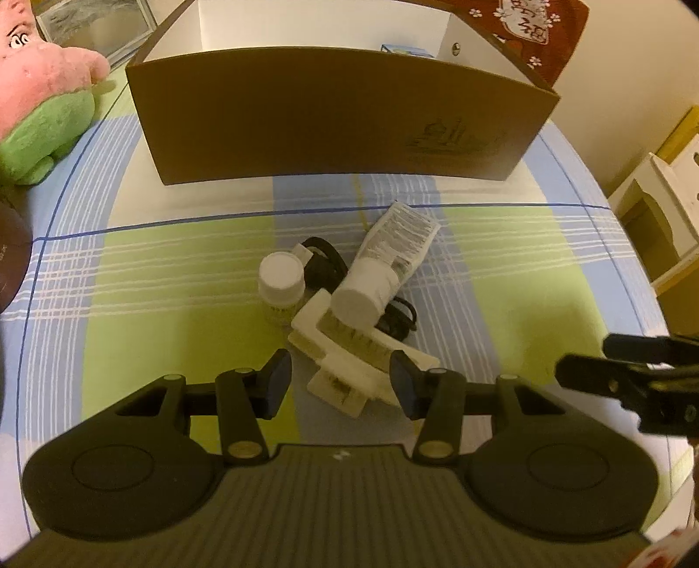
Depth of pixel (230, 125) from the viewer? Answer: 20.6 cm
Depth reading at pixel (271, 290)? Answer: 17.1 cm
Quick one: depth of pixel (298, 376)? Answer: 19.0 cm
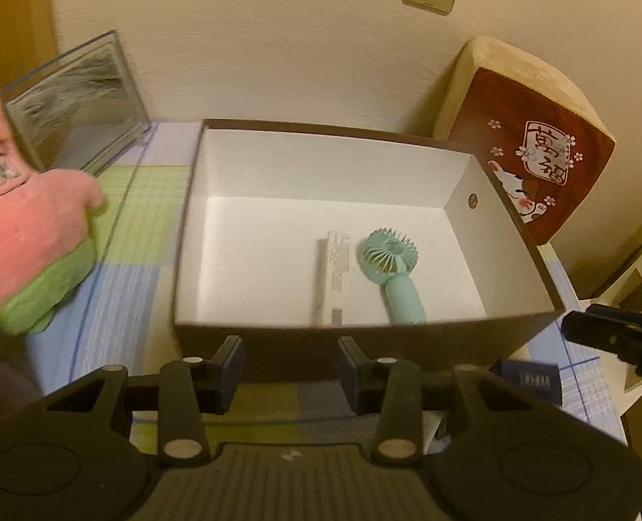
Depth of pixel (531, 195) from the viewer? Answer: 46.3 cm
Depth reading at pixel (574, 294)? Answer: 47.1 cm
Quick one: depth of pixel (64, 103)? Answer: 34.3 cm
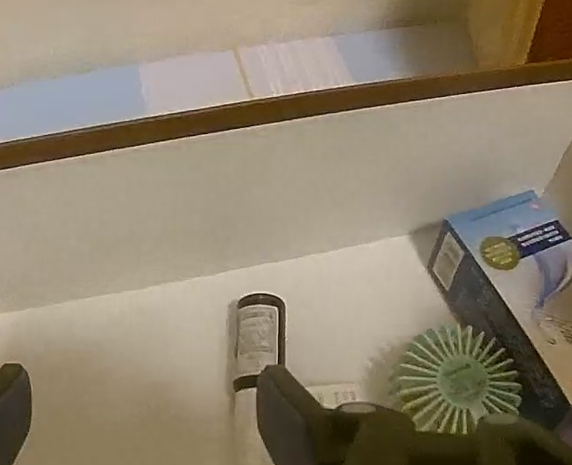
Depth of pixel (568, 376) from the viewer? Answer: 27.5 cm
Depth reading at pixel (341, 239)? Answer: 35.4 cm
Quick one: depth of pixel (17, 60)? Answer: 40.9 cm
